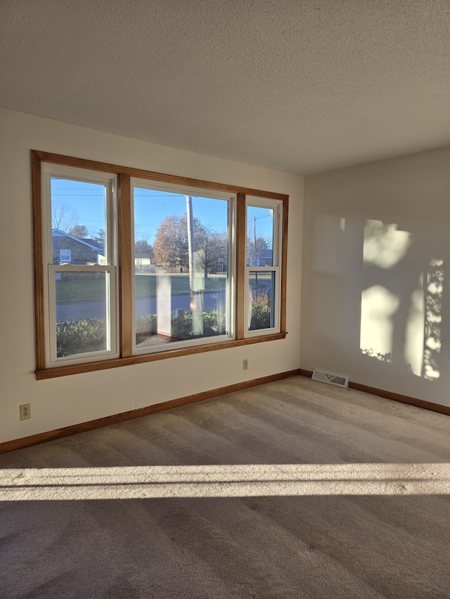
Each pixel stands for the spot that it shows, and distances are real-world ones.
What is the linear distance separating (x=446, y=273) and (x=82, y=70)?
11.4 ft

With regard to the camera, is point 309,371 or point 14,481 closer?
point 14,481

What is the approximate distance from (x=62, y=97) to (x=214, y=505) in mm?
2806

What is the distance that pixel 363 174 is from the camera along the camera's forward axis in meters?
4.52

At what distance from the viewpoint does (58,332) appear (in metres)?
3.38

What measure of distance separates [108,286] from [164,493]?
185cm

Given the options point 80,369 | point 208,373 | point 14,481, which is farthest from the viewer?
point 208,373

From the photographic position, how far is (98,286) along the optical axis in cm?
360

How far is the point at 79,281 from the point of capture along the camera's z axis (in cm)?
348

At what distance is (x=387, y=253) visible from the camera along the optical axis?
4332mm

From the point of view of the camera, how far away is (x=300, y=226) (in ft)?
17.0

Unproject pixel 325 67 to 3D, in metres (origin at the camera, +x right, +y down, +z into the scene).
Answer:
(0.57, -1.31, 2.30)

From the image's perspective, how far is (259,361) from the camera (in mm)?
4836

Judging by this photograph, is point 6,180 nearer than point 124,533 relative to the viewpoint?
No

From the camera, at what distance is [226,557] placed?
2002 millimetres

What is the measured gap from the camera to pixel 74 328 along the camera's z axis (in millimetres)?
3479

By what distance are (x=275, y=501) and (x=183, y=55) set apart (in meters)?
2.60

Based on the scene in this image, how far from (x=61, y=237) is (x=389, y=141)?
2.97 metres

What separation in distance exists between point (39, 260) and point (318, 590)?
279 centimetres

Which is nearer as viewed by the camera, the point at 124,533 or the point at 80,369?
the point at 124,533

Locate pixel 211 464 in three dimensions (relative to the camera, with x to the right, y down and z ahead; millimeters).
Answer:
(-98, 1176, 2914)

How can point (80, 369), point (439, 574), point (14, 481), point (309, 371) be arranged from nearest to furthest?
point (439, 574) < point (14, 481) < point (80, 369) < point (309, 371)

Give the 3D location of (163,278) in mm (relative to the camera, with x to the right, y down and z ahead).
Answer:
(-608, -208, 4043)
